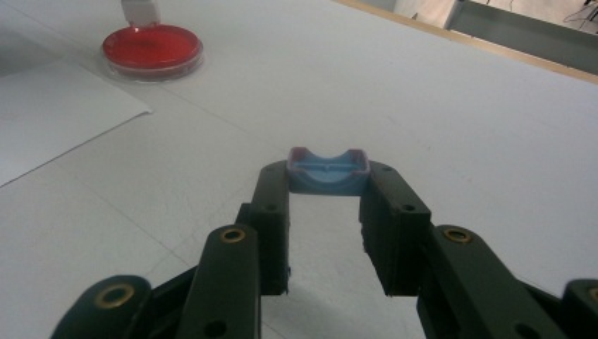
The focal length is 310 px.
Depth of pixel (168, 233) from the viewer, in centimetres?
Looks like 15.1 centimetres.

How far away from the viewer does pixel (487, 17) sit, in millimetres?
That's 1398 millimetres.

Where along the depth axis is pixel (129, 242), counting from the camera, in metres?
It's roughly 0.146 metres from the lens.

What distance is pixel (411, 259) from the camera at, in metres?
The camera is 0.072 metres from pixel (411, 259).

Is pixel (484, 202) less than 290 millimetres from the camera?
yes

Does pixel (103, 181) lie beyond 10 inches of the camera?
no

